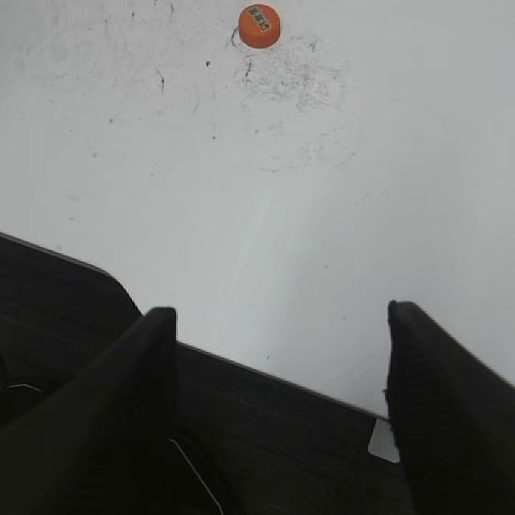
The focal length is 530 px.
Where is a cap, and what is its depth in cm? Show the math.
Pixel: (260, 24)
Edges: (238, 26), (280, 26)
Size in pixels = 280 − 238 = 42 px
Physical size ≈ 2.9 cm
Depth = focal length × physical size ÷ size in pixels = 530 × 2.9 ÷ 42 = 36.6 cm
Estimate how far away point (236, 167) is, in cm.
34.2
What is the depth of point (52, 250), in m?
0.318
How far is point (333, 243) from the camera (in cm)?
32.5
